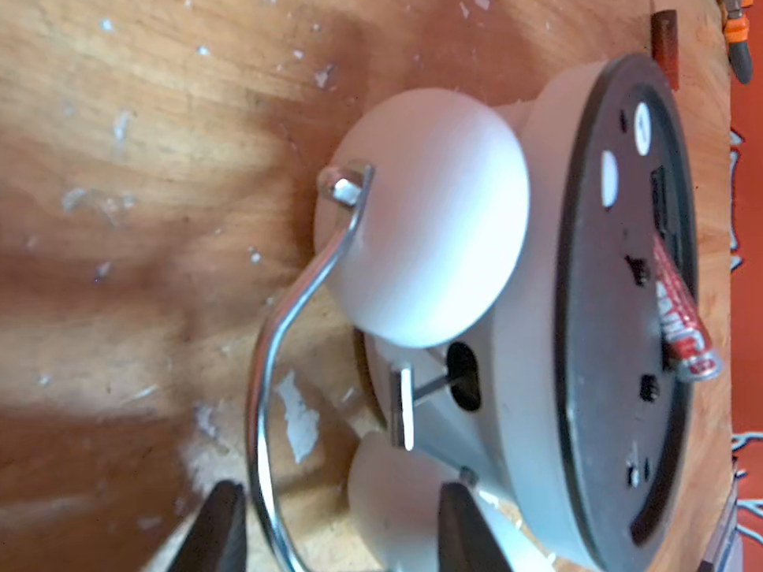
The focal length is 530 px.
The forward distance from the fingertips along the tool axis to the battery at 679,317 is 5.9 centimeters.
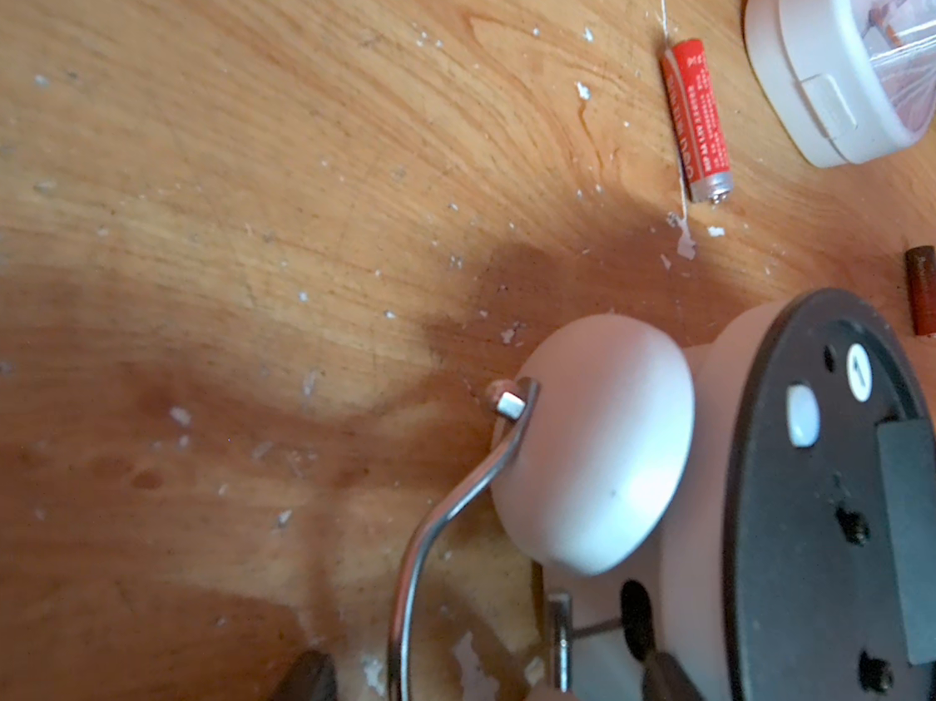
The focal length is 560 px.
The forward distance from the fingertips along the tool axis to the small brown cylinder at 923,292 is 23.9 centimeters.
